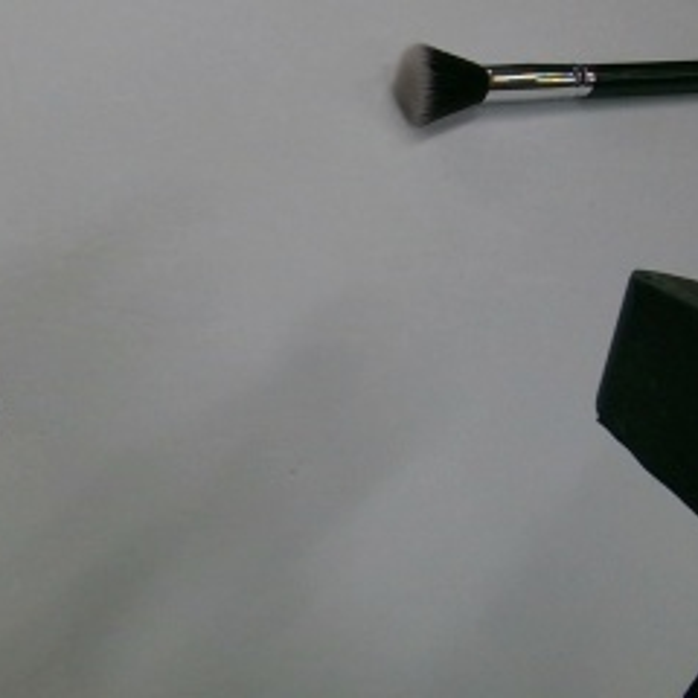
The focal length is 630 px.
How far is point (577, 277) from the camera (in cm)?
20.7
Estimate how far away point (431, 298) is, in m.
0.197
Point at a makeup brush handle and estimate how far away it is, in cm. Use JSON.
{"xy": [676, 77], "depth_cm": 24.7}
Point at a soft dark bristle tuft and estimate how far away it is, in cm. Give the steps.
Pixel: (440, 79)
Edge pixels: (395, 77), (475, 103)
Apparent size = sqrt((475 - 395)^2 + (103 - 77)^2) = 84 px
Real size: about 3.1 cm
Distance = focal length * real size / apparent size = 630 * 3.1 / 84 = 23.2 cm
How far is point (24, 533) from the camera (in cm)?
15.2
